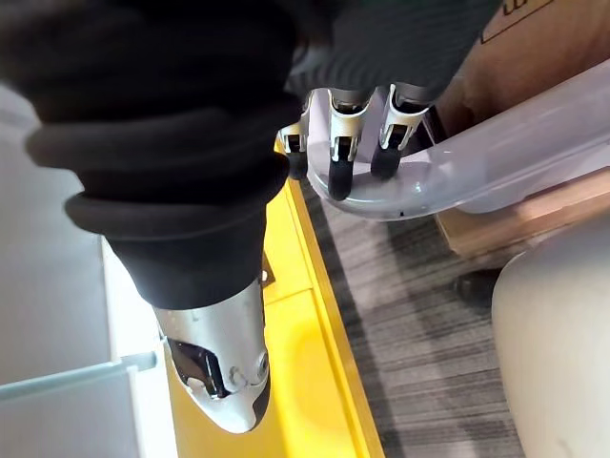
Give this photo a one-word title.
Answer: Grasp
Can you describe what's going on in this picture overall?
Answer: A robotic hand with black and silver fingers fills the upper left of the view, with its fingertips at the rim of a clear plastic container. Below it is something bright yellow, and a streaky grey floor shows in between. Brown cardboard is visible at the top right, and a smooth, pale rounded object sits at the lower right.
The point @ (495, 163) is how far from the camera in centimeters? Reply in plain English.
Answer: From the viewpoint of this photo, the point @ (495, 163) is 12 cm away.
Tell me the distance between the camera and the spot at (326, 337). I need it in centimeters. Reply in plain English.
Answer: In camera coordinates, the spot at (326, 337) has a depth of 46 cm.
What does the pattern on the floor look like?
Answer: The floor is grey with darker and lighter streaks running across it.
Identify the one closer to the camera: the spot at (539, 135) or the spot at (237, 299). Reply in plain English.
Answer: When the spot at (539, 135) and the spot at (237, 299) are compared by distance to the camera, the closer is the spot at (237, 299).
